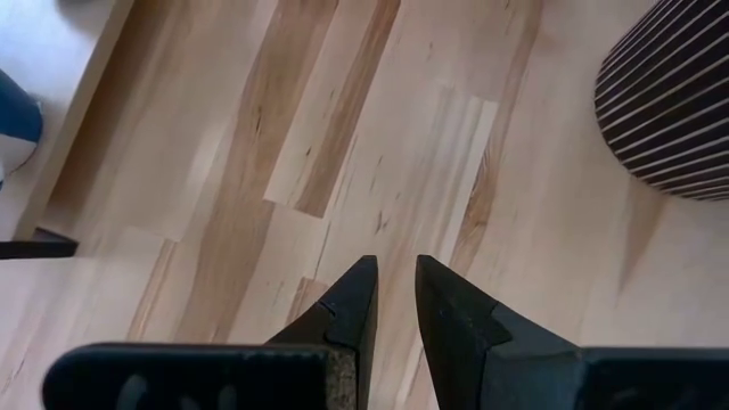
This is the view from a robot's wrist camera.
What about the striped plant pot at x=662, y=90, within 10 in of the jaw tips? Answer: yes
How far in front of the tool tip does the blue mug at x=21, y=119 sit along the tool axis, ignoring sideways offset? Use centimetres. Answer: 11.5 cm
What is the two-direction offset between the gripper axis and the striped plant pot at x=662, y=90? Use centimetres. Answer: right 14.0 cm, then up 4.8 cm
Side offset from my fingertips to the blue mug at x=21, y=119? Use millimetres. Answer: left 207 mm
